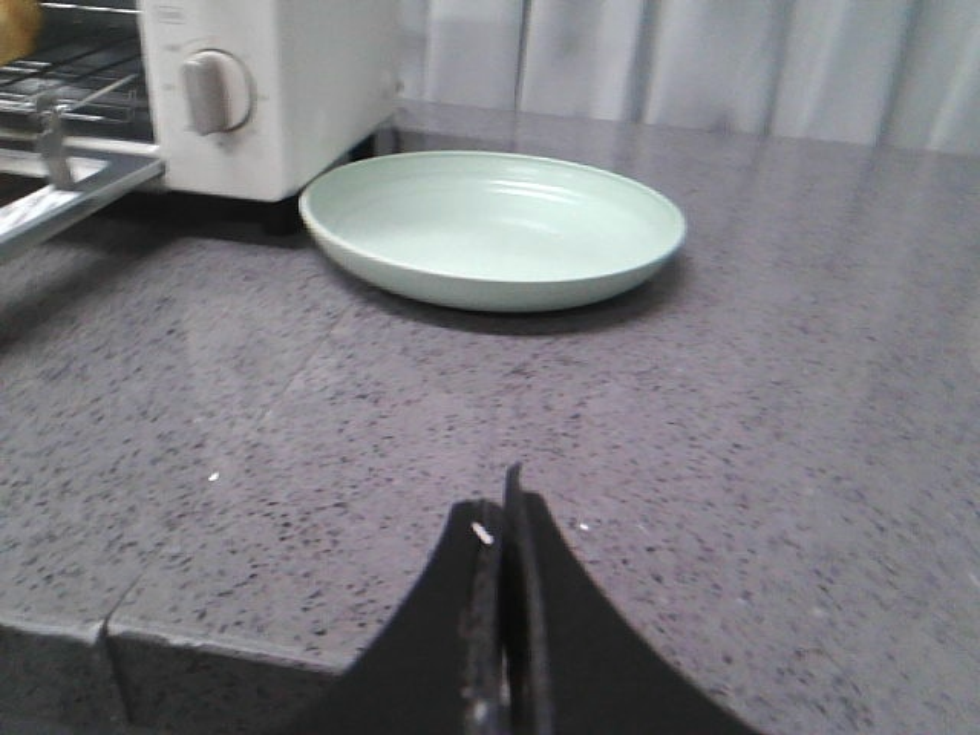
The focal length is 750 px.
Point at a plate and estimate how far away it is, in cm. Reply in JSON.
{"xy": [475, 230], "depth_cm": 42.5}
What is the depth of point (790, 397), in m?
0.30
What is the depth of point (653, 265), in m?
0.34
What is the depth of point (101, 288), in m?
0.34
